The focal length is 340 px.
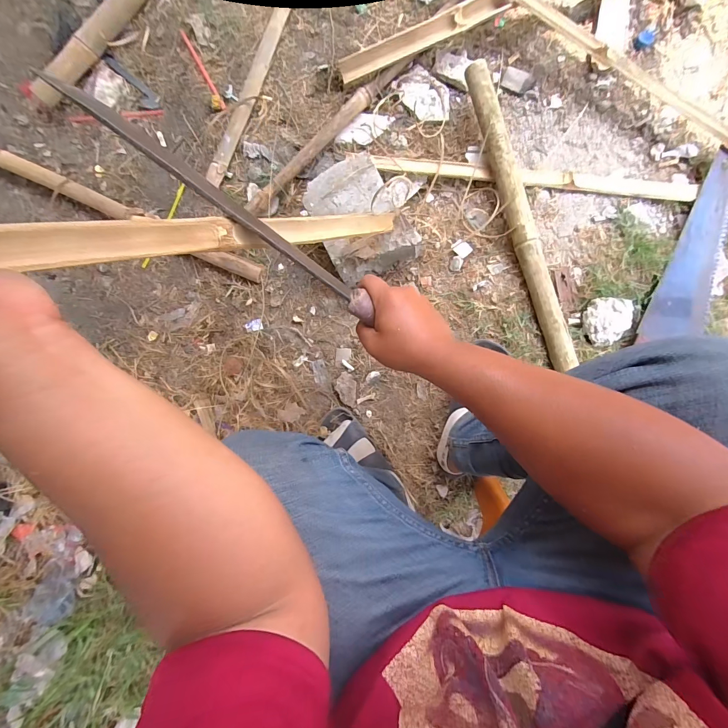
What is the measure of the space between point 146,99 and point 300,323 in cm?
59.7

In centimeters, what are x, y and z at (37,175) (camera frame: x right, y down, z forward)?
(-67.4, -39.0, 70.1)

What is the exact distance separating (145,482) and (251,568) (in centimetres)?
8.6

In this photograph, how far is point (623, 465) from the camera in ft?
0.761

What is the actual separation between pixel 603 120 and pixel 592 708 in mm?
864

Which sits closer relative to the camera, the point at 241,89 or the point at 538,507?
the point at 538,507

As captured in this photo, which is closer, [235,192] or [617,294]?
[617,294]

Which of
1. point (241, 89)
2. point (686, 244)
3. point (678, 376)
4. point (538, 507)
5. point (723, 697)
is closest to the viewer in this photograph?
point (723, 697)

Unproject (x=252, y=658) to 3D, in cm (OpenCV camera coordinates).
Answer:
(-6.5, 17.2, 19.8)

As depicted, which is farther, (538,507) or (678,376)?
(538,507)

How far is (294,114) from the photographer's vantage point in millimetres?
708

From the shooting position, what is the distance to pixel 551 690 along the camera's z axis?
0.704ft

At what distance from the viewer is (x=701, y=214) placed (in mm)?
591

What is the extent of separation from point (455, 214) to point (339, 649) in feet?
2.240

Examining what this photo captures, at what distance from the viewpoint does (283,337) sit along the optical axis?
2.369 ft

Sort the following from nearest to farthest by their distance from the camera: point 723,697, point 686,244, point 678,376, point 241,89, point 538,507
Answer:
1. point 723,697
2. point 678,376
3. point 538,507
4. point 686,244
5. point 241,89

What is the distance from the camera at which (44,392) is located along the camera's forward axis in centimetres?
17.7

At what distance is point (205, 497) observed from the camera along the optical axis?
0.214 m

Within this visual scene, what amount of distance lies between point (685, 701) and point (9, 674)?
1101 mm

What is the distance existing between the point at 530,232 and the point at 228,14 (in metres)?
0.762

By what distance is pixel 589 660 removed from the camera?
22.6cm

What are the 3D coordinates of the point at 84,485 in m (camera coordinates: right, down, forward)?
(-0.161, 0.070, 0.195)

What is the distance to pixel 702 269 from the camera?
596 mm
